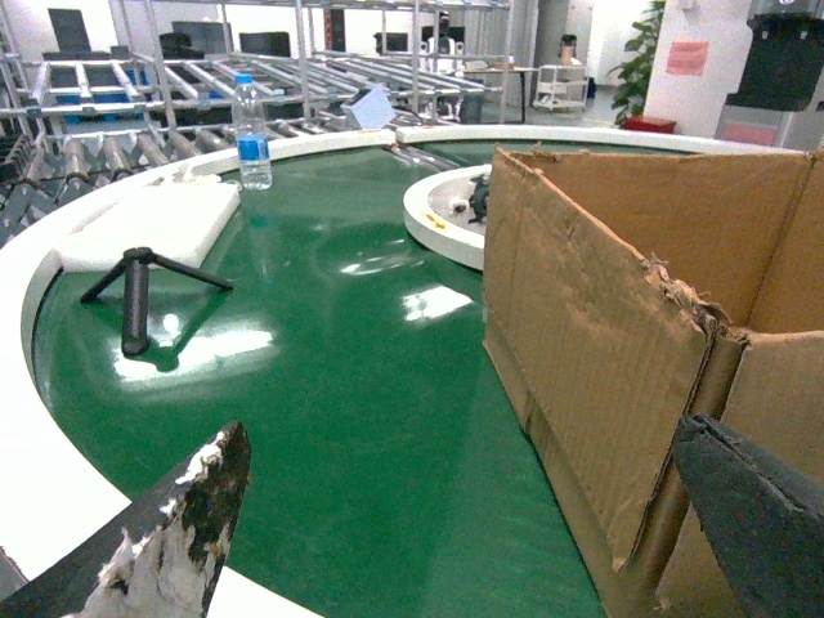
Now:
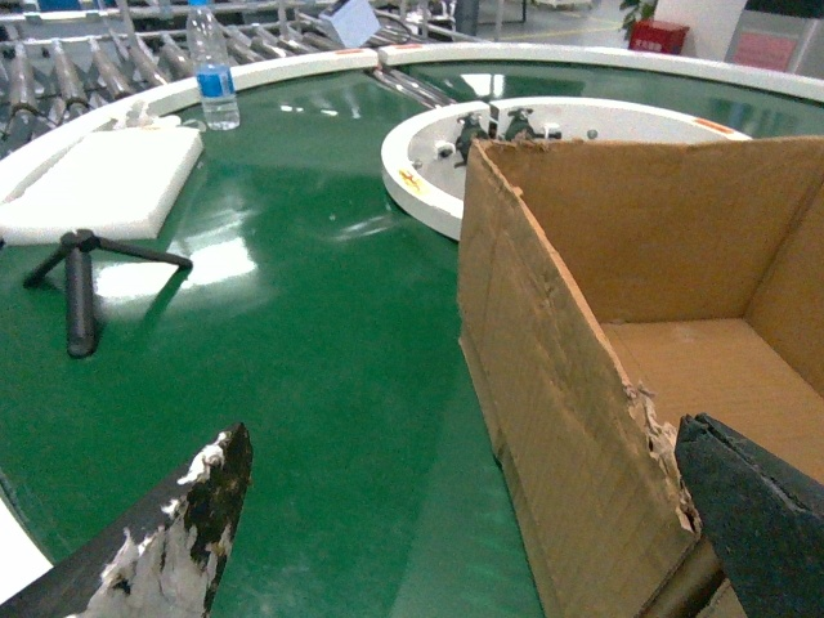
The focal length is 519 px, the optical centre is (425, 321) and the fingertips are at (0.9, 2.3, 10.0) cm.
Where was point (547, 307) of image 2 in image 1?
[570, 247]
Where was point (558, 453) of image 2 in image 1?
[586, 368]
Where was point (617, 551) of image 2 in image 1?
[645, 410]
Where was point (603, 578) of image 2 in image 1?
[635, 447]
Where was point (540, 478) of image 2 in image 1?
[570, 405]
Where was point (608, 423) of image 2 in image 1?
[629, 302]
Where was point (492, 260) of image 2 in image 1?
[517, 240]
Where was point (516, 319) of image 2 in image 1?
[542, 277]
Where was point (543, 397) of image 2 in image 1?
[570, 327]
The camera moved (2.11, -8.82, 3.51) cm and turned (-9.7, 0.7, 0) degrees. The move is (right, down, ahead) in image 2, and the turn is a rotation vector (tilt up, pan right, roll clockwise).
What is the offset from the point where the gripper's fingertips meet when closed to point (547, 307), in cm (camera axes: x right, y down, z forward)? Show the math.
Match in image 1: (570, 247)
Lens distortion: small
Corrected for the turn = (570, 247) rotated by (9.7, -0.7, 0) degrees = (569, 155)
Disparity in y = 155 − 307 = -152 px
Pixels from centre = 155 − 321 = -166 px
Depth = (focal length × move down − pixels from centre × move ahead) / disparity = (519 × (-8.82) − (-166) × 3.51) / (-152) = (-4577.58 − (-582.66)) / (-152) = -3994.92 / (-152) = 26.3 cm
Right of the camera = (x − centre x) × depth / focal length = (547 − 425) × 26.3 / 519 = 6.2 cm
Down from the camera = (y − centre y) × depth / focal length = (307 − 321) × 26.3 / 519 = -0.7 cm
Offset = (right, down, depth) − fingertips = (6.2, -0.7, 26.3) − (0.9, 2.3, 10.0) = (5.3, -3.0, 16.3) cm
Is that point where the fingertips would close? no
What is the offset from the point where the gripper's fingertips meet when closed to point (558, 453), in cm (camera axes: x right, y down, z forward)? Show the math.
Match in image 1: (586, 368)
Lens distortion: small
Corrected for the turn = (586, 368) rotated by (9.7, -0.7, 0) degrees = (579, 280)
Disparity in y = 280 − 453 = -173 px
Pixels from centre = 280 − 321 = -41 px
Depth = (focal length × move down − pixels from centre × move ahead) / disparity = (519 × (-8.82) − (-41) × 3.51) / (-173) = (-4577.58 − (-143.91)) / (-173) = -4433.67 / (-173) = 25.6 cm
Right of the camera = (x − centre x) × depth / focal length = (558 − 425) × 25.6 / 519 = 6.6 cm
Down from the camera = (y − centre y) × depth / focal length = (453 − 321) × 25.6 / 519 = 6.5 cm
Offset = (right, down, depth) − fingertips = (6.6, 6.5, 25.6) − (0.9, 2.3, 10.0) = (5.7, 4.2, 15.6) cm
Is that point where the fingertips would close? no
